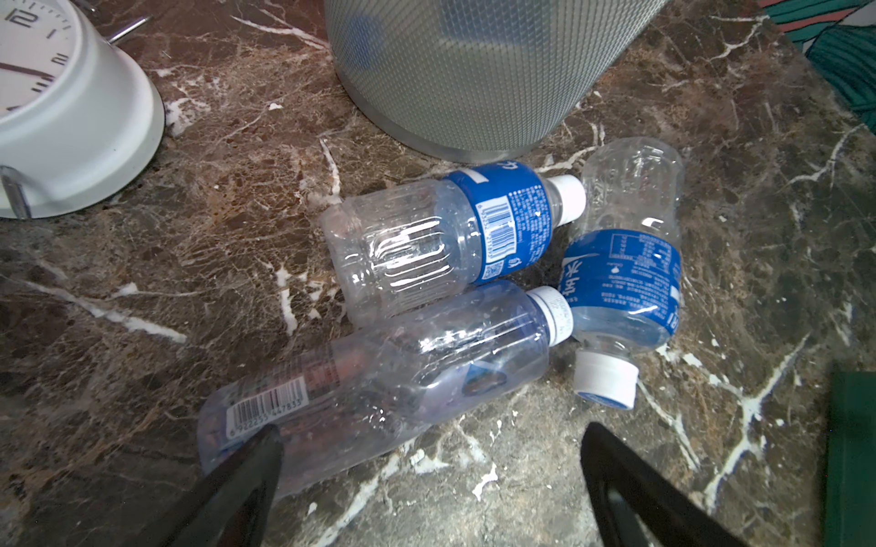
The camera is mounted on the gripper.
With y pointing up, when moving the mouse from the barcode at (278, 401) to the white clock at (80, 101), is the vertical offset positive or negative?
Positive.
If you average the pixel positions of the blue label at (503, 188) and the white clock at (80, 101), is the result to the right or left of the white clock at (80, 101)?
Right.
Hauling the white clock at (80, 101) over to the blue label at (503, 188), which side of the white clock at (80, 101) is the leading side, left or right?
Right.
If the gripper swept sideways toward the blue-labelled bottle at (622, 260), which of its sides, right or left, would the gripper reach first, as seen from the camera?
Left.
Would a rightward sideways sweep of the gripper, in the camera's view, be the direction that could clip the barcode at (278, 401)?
No.
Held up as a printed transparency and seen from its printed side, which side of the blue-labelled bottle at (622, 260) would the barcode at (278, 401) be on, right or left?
Left.
